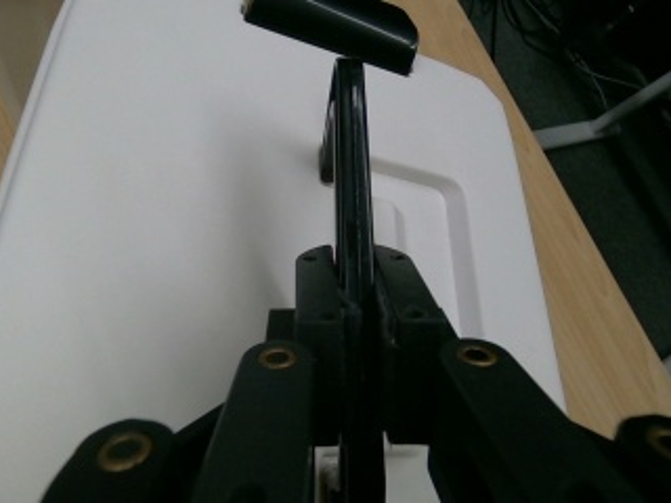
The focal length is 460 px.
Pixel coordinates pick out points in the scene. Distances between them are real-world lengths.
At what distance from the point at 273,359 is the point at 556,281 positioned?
1.230 ft

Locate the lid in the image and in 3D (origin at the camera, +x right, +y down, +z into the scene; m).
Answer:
[162, 260], at (-0.072, 0.004, 0.185)

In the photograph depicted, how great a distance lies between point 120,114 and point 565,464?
204 millimetres

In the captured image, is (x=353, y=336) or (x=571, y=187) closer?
(x=353, y=336)

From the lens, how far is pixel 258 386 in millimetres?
63

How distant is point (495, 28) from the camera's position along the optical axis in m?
1.484

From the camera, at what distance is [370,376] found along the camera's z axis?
85 millimetres

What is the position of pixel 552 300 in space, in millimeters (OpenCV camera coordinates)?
(177, 40, 382)

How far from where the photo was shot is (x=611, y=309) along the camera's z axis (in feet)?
1.339

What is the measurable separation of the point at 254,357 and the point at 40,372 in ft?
0.387

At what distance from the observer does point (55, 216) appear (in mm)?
167

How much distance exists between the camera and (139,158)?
0.633 feet

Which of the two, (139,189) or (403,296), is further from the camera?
(139,189)

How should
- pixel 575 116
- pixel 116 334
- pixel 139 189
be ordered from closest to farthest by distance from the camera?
pixel 116 334
pixel 139 189
pixel 575 116

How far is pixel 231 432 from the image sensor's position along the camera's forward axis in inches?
2.15

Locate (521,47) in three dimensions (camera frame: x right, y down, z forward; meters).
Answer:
(0.603, -0.666, 1.510)

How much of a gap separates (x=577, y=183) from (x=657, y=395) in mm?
1148

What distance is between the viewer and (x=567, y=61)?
1589 mm
